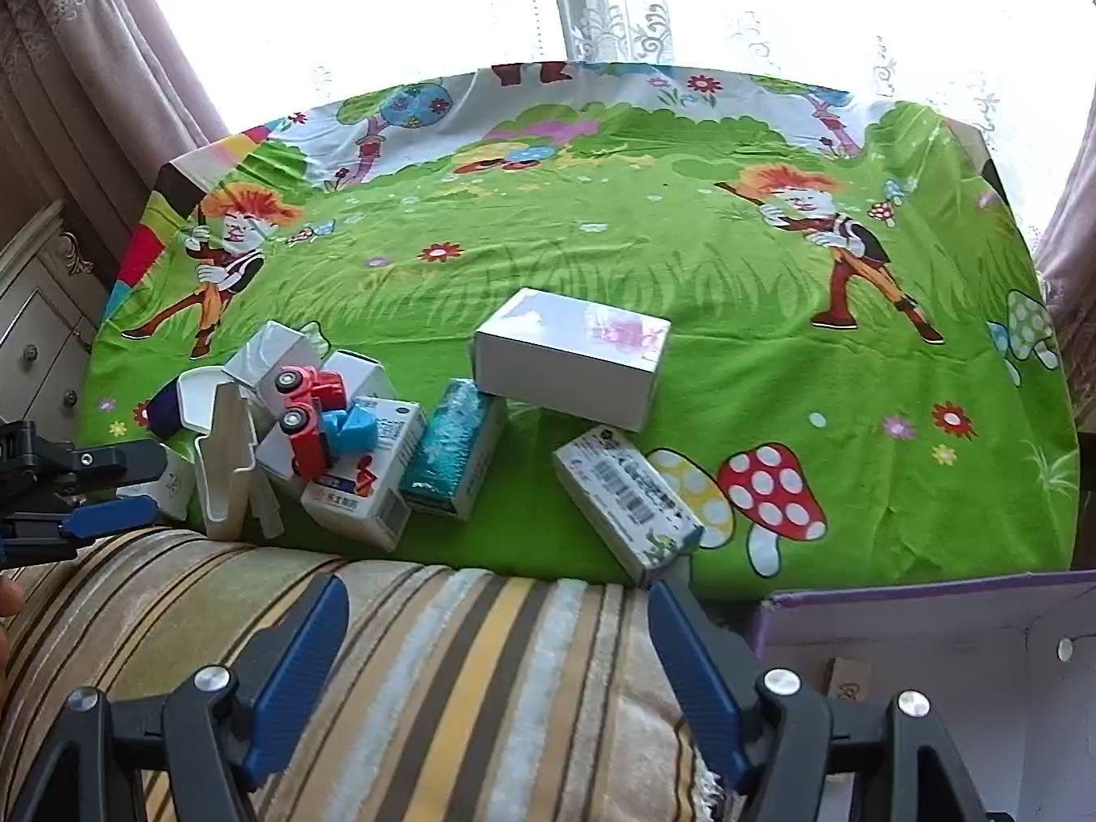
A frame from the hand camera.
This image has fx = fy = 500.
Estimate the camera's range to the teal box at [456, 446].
approx. 24.3 cm

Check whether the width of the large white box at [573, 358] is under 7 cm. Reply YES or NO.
NO

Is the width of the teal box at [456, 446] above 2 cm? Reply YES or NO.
YES

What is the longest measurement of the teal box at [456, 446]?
approx. 6.8 cm

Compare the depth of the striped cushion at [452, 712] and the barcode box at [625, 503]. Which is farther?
the barcode box

